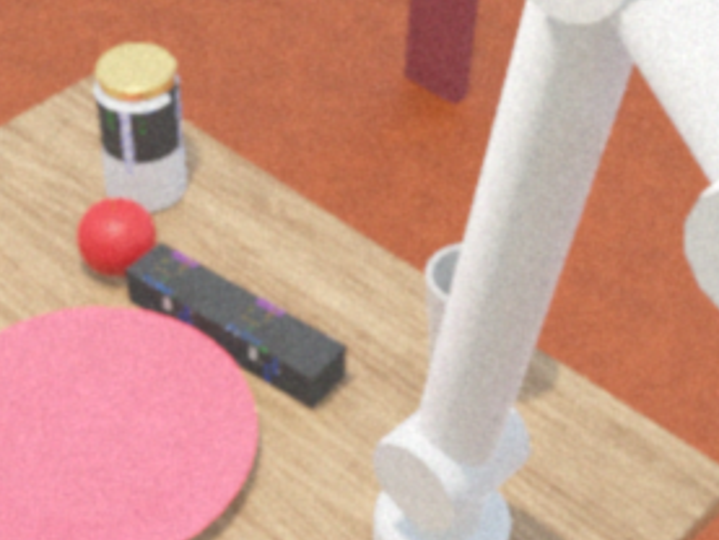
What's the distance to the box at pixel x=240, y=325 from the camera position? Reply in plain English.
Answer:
1098 mm from the camera.
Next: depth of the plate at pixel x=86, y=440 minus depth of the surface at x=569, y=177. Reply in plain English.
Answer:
The plate at pixel x=86, y=440 is farther by 336 mm.
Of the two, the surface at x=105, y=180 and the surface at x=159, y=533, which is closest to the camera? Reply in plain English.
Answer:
The surface at x=159, y=533 sits closer.
